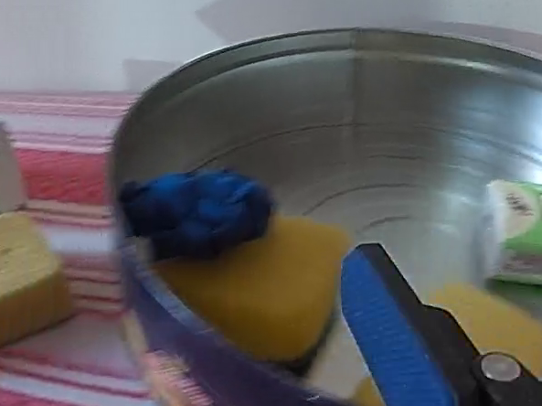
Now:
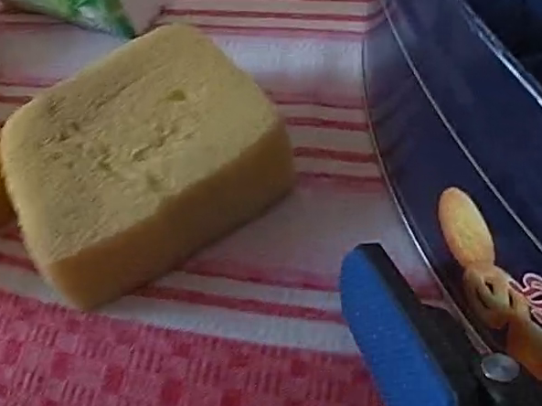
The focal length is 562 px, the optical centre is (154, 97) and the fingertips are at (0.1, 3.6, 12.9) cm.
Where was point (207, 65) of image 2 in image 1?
[27, 236]
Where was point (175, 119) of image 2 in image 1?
[1, 263]
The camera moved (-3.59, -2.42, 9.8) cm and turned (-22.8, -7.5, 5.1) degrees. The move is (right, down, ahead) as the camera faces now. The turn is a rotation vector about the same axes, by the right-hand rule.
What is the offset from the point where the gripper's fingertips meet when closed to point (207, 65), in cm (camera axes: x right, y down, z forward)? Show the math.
In image 1: (27, 236)
Lens distortion: too large to triangulate
Estimated depth ~ 14.6 cm
Right of the camera = (x - centre x) * depth / focal length = (207 - 154) * 14.6 / 562 = 1.4 cm
Down from the camera = (y - centre y) * depth / focal length = (65 - 97) * 14.6 / 562 = -0.8 cm
Offset = (right, down, depth) - fingertips = (1.4, -0.8, 14.6) - (0.1, 3.6, 12.9) = (1.3, -4.4, 1.7) cm
If I closed now, would that point be between the fingertips? no
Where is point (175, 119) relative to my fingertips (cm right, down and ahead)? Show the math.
In image 1: (1, 263)
Lens distortion: too large to triangulate
Estimated depth ~ 13.8 cm
Right of the camera = (x - centre x) * depth / focal length = (175 - 154) * 13.8 / 562 = 0.5 cm
Down from the camera = (y - centre y) * depth / focal length = (119 - 97) * 13.8 / 562 = 0.5 cm
Offset = (right, down, depth) - fingertips = (0.5, 0.5, 13.8) - (0.1, 3.6, 12.9) = (0.4, -3.1, 0.9) cm
If I closed now, would that point be between the fingertips? no
